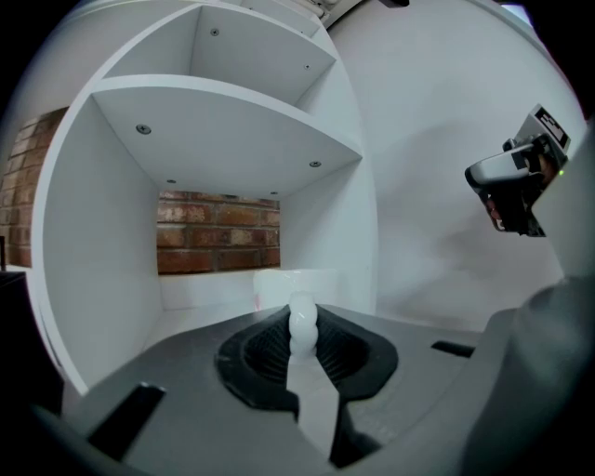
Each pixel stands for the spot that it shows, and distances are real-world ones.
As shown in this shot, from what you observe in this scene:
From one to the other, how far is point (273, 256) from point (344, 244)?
27.0 centimetres

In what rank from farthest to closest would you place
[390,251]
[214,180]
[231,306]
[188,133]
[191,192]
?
[390,251]
[191,192]
[231,306]
[214,180]
[188,133]

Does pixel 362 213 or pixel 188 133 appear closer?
pixel 188 133

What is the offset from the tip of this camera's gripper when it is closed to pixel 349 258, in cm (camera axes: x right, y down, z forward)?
(5.6, -2.5, 6.0)

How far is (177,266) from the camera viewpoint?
0.265 metres

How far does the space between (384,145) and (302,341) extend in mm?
636

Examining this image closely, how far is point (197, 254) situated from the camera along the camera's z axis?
0.294 meters

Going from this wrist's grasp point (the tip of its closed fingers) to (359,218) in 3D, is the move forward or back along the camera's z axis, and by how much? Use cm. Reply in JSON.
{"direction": "forward", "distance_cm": 4.7}

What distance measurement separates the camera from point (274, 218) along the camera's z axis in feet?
1.366

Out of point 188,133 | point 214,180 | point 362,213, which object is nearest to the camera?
point 188,133

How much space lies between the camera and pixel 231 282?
0.881 ft

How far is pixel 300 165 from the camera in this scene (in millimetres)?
170

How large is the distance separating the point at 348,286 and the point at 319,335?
92mm

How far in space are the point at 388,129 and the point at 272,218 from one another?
21.79 inches

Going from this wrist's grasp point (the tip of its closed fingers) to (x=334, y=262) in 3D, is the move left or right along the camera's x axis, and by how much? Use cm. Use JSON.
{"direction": "right", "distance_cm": 4.2}

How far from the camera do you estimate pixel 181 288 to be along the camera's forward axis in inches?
8.53

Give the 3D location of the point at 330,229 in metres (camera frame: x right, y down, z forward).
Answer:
(0.046, -0.011, 0.197)

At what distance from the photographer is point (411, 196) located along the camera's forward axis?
377mm

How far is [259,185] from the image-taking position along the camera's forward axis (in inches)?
9.07

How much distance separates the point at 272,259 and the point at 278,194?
0.200 m

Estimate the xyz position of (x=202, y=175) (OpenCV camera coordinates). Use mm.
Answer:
(-141, -91, 174)

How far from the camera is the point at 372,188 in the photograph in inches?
5.96

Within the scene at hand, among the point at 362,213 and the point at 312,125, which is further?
the point at 362,213

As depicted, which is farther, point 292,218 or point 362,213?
point 292,218

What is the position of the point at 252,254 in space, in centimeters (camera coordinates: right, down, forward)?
(-12.5, 4.7, 37.0)

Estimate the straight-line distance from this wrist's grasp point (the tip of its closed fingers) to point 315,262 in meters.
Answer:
0.115

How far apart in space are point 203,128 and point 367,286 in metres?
0.229
